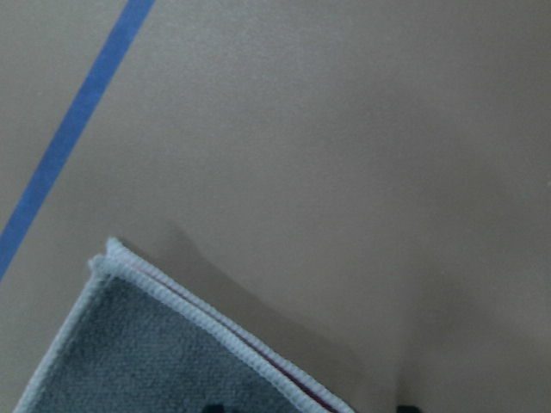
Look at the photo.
1. How far away does the surface at (443, 373) sit from the point where this was shot? I need it in inches. Answer in JSON.
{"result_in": 5.7}
2. I want to know how far the surface at (94, 32) is from the camera. I need it in inches. Answer in JSON.
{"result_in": 6.4}
3. the camera and the surface at (477, 103) less than 9 in apart? Answer in JSON.
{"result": true}
4. how far is the surface at (94, 32) from the surface at (418, 231) in real life
I need it in inches. Answer in JSON.
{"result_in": 5.9}
5. How far does the camera sit from the surface at (360, 320)? I need it in inches. Answer in JSON.
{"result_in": 5.9}
6. How far does the surface at (445, 312) lie from the point of view of this shot? I need it in inches. Answer in JSON.
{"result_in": 5.7}
7. Report the depth value at the surface at (418, 231). I need it in inches. Answer in JSON.
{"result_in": 5.7}
